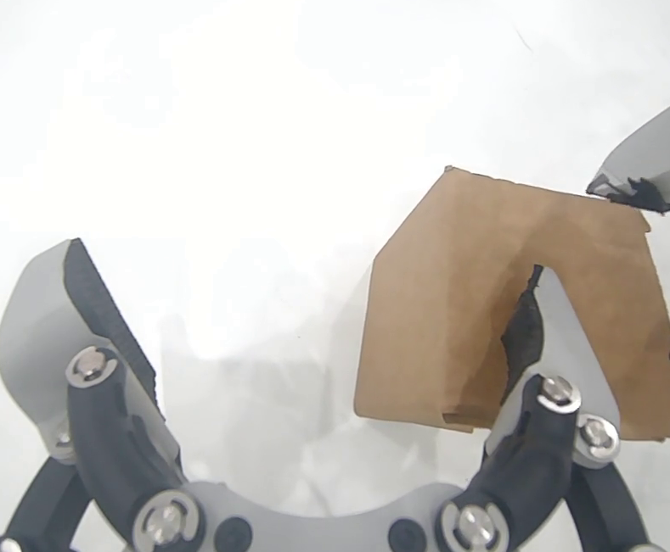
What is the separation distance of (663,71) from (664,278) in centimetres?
19.2

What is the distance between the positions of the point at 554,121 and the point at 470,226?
0.192 meters

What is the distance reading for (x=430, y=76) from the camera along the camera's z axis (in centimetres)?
25.7

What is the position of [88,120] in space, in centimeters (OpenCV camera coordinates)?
(-12.7, -8.0, 19.9)

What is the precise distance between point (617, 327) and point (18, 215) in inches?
9.57

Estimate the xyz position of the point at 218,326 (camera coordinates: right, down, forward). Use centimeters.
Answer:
(-5.3, 2.3, 18.4)

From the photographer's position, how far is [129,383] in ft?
0.233

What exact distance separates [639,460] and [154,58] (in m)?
0.339

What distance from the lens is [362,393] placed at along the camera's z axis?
0.579ft

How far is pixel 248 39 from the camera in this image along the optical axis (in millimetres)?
235

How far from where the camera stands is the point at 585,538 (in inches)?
2.91

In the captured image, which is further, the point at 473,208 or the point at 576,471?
the point at 473,208

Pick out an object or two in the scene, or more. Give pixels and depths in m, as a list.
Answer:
- white tabletop (212, 75): 0.222 m

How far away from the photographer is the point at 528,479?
65 mm

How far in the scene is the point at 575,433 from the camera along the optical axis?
0.074 metres

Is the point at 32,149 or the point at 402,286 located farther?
the point at 32,149

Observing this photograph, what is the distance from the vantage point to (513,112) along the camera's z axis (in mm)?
263

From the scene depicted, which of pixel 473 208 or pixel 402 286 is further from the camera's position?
pixel 402 286
